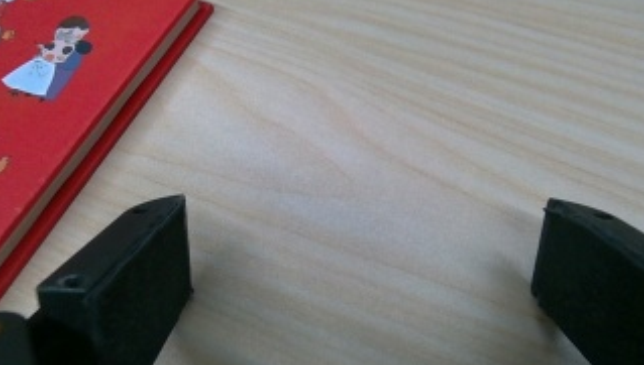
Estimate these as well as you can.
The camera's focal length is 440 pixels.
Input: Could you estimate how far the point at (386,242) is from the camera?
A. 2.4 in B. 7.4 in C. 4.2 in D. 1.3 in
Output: C
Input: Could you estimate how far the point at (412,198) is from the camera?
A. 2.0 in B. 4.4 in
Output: B
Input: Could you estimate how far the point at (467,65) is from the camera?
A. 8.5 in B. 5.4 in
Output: B
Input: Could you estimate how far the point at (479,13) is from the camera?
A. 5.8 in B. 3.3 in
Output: A
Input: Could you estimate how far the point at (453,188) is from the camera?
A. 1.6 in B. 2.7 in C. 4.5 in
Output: C
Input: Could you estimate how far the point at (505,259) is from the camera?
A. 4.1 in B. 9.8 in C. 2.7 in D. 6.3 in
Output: A
